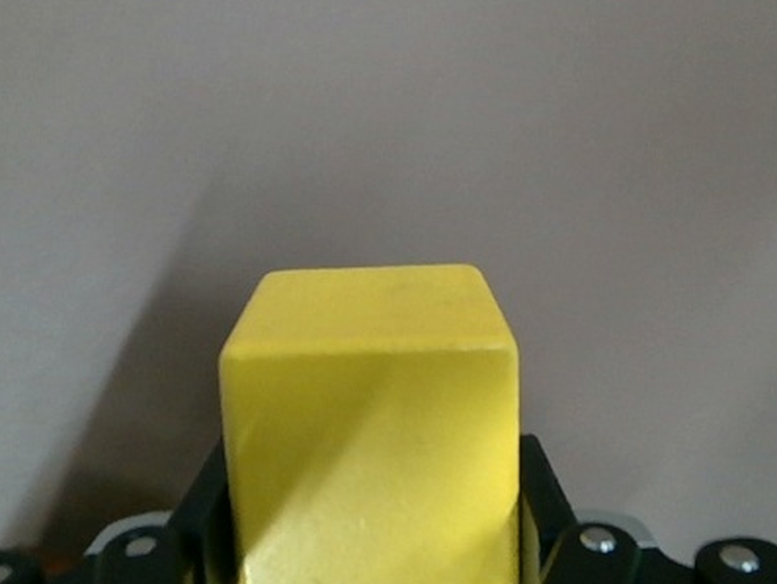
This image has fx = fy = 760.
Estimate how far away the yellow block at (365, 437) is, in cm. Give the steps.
Actual size ~ 4.9 cm
Endpoints: (226, 443), (518, 432)
Size in pixels = sqrt((518 - 226)**2 + (443 - 432)**2) = 292 px
Depth = focal length * actual size / size in pixels = 760 * 4.9 / 292 = 12.8 cm
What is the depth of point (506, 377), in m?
0.126
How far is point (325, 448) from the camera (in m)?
0.124
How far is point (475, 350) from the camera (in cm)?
12.5
